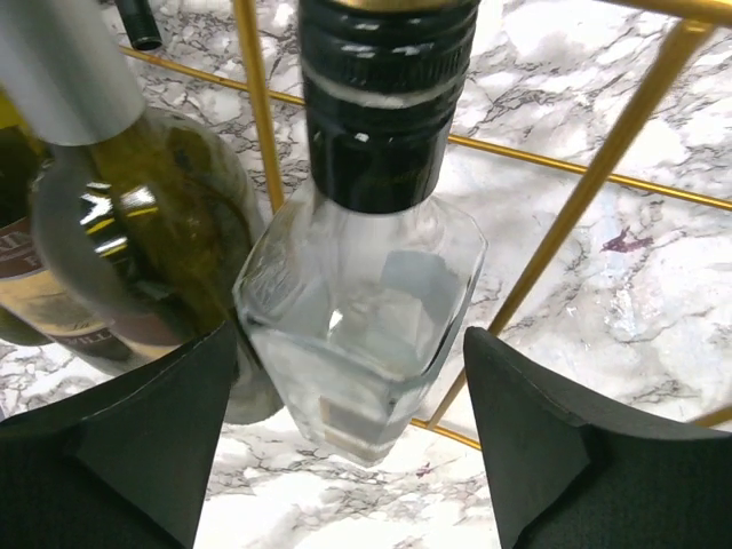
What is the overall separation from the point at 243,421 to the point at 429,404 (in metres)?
0.12

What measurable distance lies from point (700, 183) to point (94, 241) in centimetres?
29.9

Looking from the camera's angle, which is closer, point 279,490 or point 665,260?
point 665,260

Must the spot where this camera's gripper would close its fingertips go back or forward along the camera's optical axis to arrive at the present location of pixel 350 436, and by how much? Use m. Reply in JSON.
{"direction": "forward", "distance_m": 0.054}

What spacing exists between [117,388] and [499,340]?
0.10 meters

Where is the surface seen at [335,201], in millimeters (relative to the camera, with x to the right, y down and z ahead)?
(-7, -17, 96)

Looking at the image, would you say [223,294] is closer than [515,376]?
No

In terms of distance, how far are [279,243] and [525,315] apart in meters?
0.20

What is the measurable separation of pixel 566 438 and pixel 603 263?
0.748ft

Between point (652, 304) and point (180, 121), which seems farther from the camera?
point (652, 304)

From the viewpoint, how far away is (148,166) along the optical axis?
130 millimetres

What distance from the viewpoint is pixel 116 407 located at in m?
0.08

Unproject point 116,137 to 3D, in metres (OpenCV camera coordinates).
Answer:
(-0.068, -0.038, 0.119)

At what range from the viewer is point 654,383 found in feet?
0.91

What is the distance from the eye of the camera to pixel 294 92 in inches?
11.49

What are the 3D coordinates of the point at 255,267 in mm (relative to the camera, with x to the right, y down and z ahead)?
(-34, -4, 132)

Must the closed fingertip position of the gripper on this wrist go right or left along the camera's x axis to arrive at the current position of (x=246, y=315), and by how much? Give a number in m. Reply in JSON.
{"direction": "left", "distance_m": 0.029}

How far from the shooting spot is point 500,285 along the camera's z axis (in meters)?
0.29

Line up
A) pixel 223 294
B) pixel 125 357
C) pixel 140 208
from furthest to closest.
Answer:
pixel 125 357 → pixel 223 294 → pixel 140 208

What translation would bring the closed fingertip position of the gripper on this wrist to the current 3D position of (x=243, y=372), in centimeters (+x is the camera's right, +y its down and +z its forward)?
(-5.5, 2.6, 6.7)

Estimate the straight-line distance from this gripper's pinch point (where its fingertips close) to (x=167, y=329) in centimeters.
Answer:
6.9

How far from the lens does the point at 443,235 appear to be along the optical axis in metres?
0.13

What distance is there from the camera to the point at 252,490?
355 mm

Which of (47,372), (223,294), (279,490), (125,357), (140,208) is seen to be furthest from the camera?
(47,372)

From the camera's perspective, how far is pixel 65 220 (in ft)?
0.42

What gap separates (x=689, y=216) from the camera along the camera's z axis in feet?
0.84

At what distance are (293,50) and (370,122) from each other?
0.25 m
